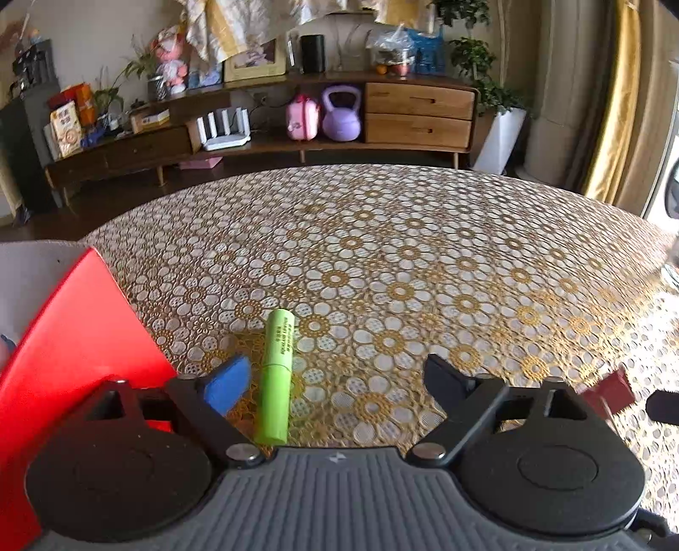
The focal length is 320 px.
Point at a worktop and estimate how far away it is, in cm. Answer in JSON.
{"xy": [424, 254], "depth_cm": 25.9}
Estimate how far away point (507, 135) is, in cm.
129.7
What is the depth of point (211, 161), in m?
1.62
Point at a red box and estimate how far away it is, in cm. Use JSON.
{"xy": [77, 338], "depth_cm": 8.2}
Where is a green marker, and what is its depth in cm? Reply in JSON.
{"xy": [276, 377], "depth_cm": 16.1}
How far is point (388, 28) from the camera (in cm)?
117.9
